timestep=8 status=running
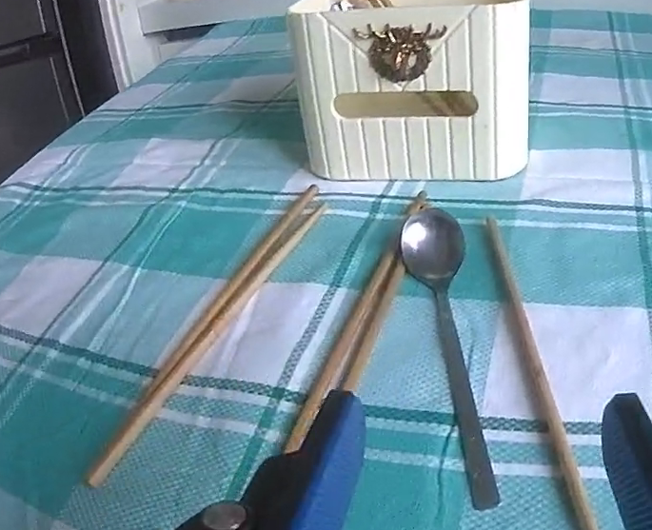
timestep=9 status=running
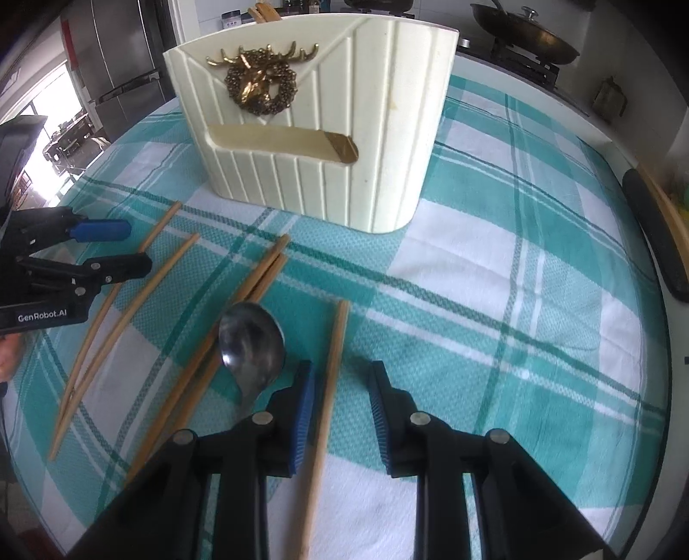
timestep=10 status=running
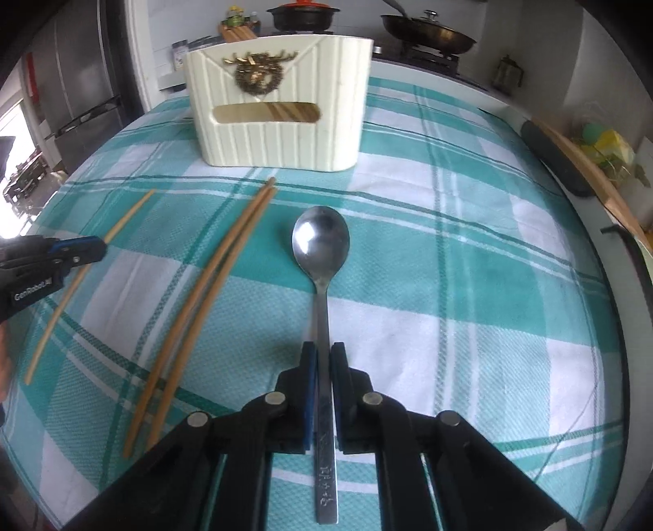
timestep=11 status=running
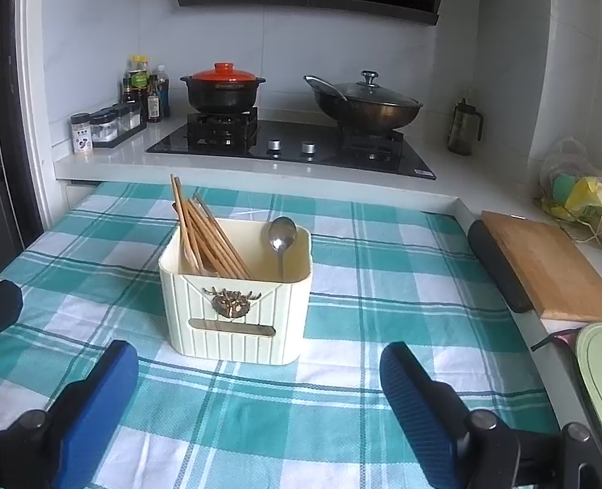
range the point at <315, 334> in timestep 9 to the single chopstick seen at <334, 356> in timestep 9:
16 millimeters
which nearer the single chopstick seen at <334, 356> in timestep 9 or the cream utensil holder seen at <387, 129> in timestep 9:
The cream utensil holder
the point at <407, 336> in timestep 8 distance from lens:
288 millimeters
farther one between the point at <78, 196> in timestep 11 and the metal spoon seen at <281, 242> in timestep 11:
The point at <78, 196> in timestep 11
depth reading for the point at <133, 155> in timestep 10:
253 millimeters
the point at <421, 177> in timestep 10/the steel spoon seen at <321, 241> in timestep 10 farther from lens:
The point at <421, 177> in timestep 10
